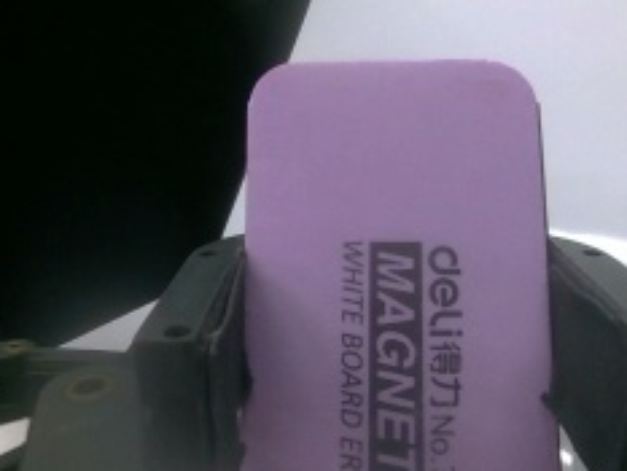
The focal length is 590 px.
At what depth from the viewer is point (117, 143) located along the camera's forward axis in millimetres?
1366

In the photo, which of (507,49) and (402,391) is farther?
(507,49)

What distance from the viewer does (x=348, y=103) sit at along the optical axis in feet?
0.297

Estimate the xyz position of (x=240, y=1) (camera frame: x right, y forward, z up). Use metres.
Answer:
(-0.174, 1.441, 0.571)

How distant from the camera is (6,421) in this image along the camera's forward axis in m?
0.145

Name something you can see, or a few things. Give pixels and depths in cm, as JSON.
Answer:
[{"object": "purple magnetic whiteboard eraser", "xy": [396, 313], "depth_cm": 8.3}]

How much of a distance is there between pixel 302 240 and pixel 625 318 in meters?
0.044

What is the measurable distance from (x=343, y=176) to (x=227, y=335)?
3.0 cm

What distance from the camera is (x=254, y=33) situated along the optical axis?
1.485m

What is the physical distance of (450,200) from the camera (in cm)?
8.6

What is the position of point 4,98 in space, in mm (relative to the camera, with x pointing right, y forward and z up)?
(-630, 1225, 281)

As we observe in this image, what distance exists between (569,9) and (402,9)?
0.079 meters

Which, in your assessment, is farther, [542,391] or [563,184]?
[563,184]

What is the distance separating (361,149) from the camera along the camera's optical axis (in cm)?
8.9

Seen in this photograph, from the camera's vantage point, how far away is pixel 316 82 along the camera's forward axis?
0.092 metres

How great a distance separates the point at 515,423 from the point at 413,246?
0.029m

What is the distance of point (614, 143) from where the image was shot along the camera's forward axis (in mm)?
167

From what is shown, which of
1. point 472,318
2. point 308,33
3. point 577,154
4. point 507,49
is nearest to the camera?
point 472,318
